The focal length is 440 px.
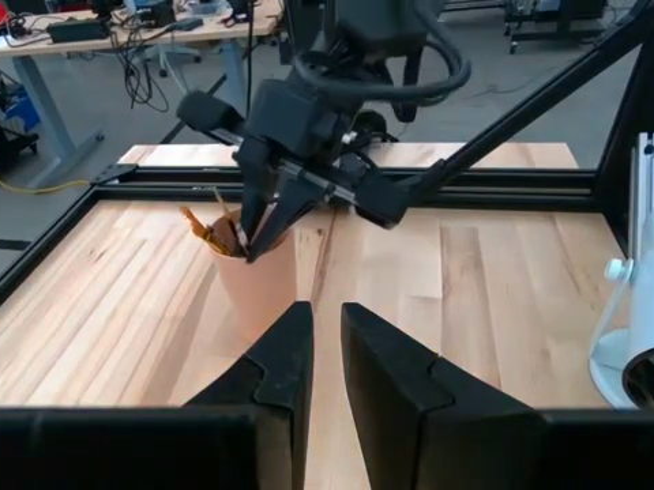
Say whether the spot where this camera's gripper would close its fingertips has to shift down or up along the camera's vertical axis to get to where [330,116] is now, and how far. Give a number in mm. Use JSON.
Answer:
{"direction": "up", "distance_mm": 103}

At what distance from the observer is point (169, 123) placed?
305.4 cm

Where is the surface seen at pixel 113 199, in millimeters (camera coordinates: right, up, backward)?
(-346, 74, -686)

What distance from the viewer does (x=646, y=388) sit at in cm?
31.7

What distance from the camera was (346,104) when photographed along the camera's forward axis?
0.288 meters

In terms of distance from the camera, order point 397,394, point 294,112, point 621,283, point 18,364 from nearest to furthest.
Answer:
point 397,394, point 294,112, point 621,283, point 18,364

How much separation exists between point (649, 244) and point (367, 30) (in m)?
0.260

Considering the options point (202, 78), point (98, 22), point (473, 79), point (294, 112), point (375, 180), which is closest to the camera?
point (294, 112)

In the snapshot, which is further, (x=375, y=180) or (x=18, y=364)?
(x=18, y=364)

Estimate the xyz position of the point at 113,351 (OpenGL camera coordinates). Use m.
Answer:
(-0.227, -0.114, -0.449)

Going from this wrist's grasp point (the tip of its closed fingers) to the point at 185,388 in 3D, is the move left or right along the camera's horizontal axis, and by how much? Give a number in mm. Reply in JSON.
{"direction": "left", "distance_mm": 136}

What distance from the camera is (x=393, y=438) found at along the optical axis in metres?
0.071

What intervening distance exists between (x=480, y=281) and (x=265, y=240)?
10.50 inches

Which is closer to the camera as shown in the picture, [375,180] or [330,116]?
[330,116]

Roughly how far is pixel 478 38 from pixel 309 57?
13.713ft

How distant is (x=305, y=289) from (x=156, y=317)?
6.81 inches

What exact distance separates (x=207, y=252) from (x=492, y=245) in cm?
35.2

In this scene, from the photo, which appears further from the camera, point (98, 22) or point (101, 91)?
point (101, 91)

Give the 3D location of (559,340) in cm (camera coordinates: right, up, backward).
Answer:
(21.6, -9.0, -43.0)

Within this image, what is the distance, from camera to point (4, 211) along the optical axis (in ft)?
7.623

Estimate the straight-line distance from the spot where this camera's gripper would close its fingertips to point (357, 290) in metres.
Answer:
0.389

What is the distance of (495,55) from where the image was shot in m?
3.562

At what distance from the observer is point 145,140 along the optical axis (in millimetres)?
2882

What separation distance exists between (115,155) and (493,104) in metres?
2.455

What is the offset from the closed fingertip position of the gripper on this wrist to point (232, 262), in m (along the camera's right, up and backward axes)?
(-0.080, 0.006, -0.252)

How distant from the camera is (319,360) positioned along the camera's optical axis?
0.427 m

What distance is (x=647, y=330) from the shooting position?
289mm
